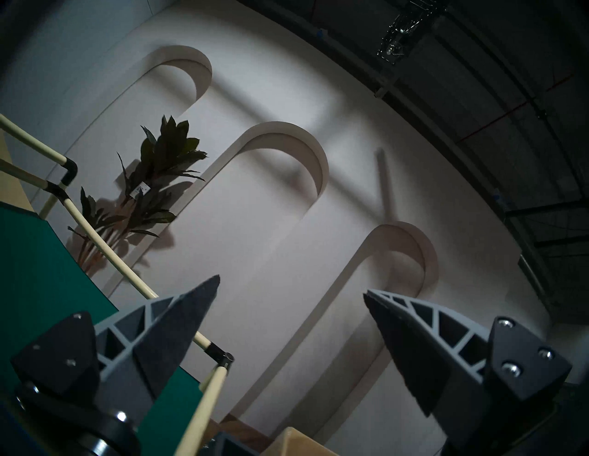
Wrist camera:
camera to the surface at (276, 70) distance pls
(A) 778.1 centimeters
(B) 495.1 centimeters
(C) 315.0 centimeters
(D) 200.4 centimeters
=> (D) 200.4 centimeters
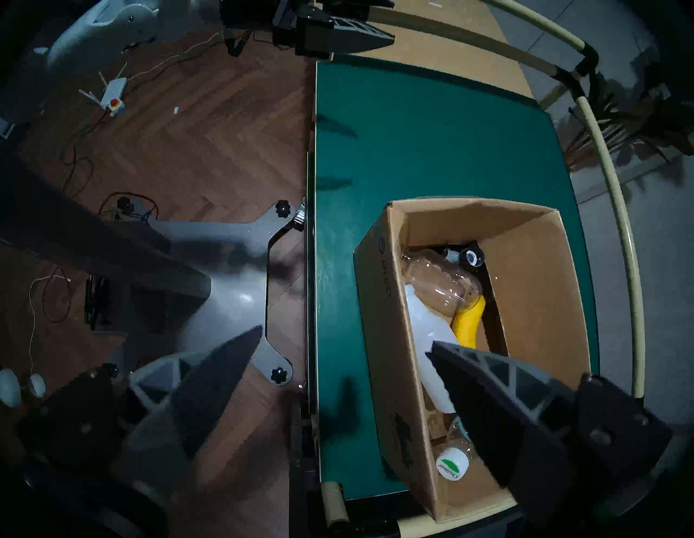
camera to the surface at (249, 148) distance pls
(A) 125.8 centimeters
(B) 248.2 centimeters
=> (A) 125.8 centimeters
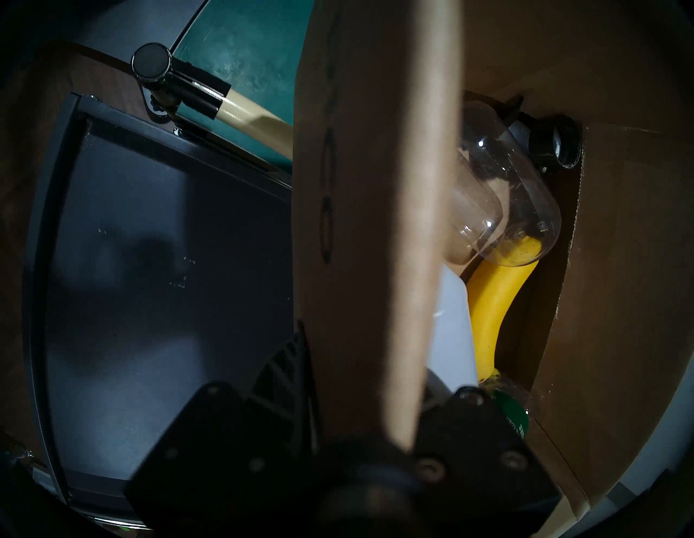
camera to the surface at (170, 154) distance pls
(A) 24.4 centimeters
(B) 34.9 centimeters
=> (A) 24.4 centimeters
